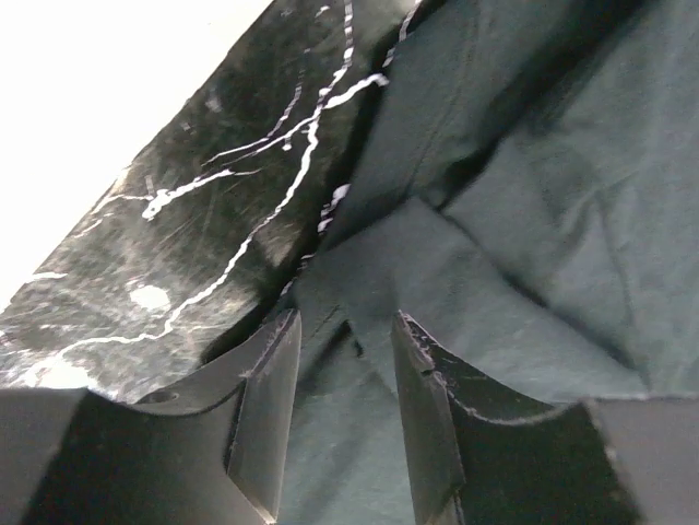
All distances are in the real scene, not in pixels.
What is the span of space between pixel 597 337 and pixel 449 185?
0.399ft

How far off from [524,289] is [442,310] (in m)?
0.04

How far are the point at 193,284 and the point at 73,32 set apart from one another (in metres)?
0.07

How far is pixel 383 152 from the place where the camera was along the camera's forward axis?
129 millimetres

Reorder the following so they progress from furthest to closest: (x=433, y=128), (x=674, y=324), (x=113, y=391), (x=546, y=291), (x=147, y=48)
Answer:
(x=674, y=324), (x=546, y=291), (x=113, y=391), (x=433, y=128), (x=147, y=48)

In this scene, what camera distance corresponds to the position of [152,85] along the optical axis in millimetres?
104

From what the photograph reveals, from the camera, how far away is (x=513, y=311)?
167 mm

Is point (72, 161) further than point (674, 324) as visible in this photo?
No

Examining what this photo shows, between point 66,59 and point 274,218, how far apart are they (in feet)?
0.21

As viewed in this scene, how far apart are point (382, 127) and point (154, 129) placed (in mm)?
63

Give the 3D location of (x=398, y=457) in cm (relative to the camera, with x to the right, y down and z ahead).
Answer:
(2.3, 9.4, 20.8)

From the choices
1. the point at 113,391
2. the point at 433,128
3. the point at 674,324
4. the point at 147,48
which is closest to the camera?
the point at 147,48

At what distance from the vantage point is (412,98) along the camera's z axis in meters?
0.12

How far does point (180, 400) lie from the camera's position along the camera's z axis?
67 millimetres

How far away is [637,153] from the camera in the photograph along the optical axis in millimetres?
138

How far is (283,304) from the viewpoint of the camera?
5.88 inches

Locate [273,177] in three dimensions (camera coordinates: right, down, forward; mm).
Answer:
(-23, -27, 128)

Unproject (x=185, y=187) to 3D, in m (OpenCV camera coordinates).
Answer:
(-0.047, -0.022, 0.121)

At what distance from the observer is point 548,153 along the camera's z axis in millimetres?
138

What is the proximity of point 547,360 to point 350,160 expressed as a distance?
0.406 ft

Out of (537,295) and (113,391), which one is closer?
(113,391)

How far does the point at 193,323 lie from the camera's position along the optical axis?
5.74 inches

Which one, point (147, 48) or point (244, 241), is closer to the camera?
point (147, 48)
